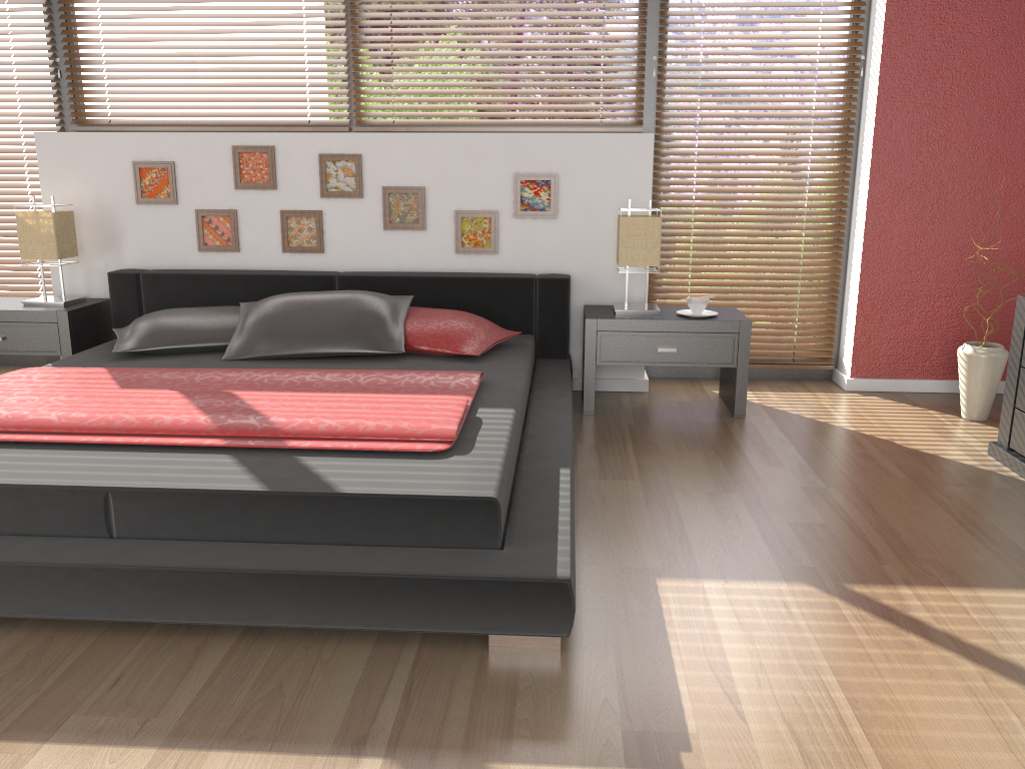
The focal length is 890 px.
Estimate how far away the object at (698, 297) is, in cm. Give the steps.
Edges: (685, 297), (715, 297)
Physical span: about 12.8 cm
Span in the image = 715 - 685 = 30 px
Depth = focal length * physical span / span in the image = 890 * 12.8 / 30 = 379.7 cm
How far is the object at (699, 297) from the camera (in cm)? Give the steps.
Edges: (685, 298), (714, 297)
Physical span: about 13.0 cm
Span in the image = sqrt((714 - 685)^2 + (298 - 297)^2) = 29 px
Depth = focal length * physical span / span in the image = 890 * 13.0 / 29 = 399.0 cm
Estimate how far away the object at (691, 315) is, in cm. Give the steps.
Edges: (676, 313), (717, 314)
Physical span: about 18.3 cm
Span in the image = sqrt((717 - 676)^2 + (314 - 313)^2) = 41 px
Depth = focal length * physical span / span in the image = 890 * 18.3 / 41 = 397.2 cm
